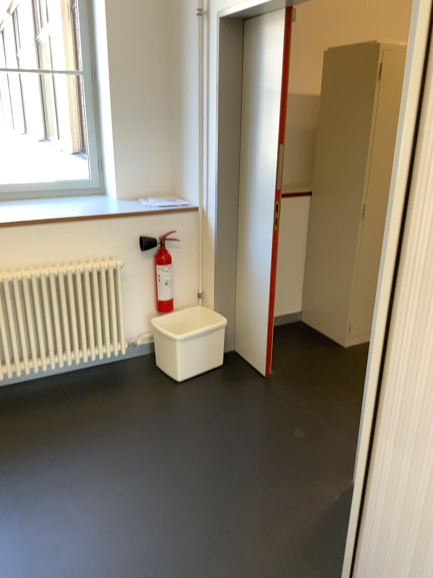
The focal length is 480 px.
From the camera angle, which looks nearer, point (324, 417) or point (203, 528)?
point (203, 528)

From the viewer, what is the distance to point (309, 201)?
3465mm

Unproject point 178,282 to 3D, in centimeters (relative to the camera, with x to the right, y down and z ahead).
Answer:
(-25, 0, 319)

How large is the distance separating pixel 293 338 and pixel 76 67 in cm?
238

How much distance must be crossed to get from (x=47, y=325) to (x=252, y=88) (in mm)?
1730

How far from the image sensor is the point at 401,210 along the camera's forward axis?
1.11 meters

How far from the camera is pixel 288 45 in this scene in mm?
3309

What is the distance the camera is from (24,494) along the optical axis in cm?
202

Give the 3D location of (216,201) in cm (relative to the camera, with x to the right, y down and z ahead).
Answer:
(1, -49, 288)

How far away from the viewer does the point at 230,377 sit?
295cm

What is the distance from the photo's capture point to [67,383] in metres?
2.85

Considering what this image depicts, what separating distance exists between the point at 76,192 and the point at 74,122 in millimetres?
473

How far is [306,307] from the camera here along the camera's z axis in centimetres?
362

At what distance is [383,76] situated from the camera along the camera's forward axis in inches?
109

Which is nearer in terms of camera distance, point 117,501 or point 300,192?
point 117,501

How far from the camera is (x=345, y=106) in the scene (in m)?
3.00

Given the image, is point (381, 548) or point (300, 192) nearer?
point (381, 548)

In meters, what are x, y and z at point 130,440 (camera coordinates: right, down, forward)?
(-0.42, 0.77, 2.36)

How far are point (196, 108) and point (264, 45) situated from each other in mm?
602

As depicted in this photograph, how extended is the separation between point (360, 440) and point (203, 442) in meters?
1.15

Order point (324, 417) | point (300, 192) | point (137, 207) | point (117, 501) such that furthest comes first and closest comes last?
1. point (300, 192)
2. point (137, 207)
3. point (324, 417)
4. point (117, 501)

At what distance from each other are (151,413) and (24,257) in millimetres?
1108

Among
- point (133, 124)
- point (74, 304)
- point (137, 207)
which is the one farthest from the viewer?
point (133, 124)
